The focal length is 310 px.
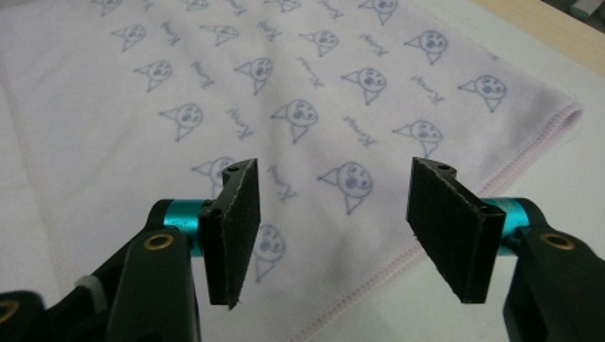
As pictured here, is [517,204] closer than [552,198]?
Yes

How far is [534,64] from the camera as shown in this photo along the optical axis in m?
0.23

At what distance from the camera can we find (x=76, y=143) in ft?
0.68

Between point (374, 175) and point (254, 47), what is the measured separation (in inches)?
5.47

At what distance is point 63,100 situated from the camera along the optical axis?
0.740 feet

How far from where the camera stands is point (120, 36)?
0.838ft

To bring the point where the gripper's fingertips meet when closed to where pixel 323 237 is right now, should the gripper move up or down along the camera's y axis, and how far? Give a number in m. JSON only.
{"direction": "down", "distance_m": 0.030}

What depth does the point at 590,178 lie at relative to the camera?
18.5 cm

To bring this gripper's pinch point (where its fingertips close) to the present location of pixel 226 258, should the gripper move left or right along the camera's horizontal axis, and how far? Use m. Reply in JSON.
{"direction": "left", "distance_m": 0.027}

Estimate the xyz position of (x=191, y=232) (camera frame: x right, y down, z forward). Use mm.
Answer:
(-28, 16, 78)

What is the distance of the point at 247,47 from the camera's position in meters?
0.24

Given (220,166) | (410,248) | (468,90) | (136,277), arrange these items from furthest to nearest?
(468,90) → (220,166) → (410,248) → (136,277)

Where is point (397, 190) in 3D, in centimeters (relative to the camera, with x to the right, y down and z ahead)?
(5.6, 1.2, 18.3)

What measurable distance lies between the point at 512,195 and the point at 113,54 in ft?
0.99

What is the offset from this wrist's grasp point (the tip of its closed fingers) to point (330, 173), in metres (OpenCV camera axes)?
(0.008, -0.005, 0.077)

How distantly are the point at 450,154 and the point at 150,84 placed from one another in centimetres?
21.5

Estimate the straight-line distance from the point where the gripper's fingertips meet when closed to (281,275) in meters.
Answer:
0.07

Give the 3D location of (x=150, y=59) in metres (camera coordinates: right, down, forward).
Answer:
(-0.118, -0.087, 0.241)

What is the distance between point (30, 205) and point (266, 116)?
15.4 cm

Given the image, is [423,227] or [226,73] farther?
[226,73]

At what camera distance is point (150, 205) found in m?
0.18

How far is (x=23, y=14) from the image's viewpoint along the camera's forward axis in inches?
10.84

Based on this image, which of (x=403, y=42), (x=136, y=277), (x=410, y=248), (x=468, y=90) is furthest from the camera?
(x=403, y=42)

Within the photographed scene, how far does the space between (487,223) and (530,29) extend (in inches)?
10.23

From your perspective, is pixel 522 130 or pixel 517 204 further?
pixel 522 130

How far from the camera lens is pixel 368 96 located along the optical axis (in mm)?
216
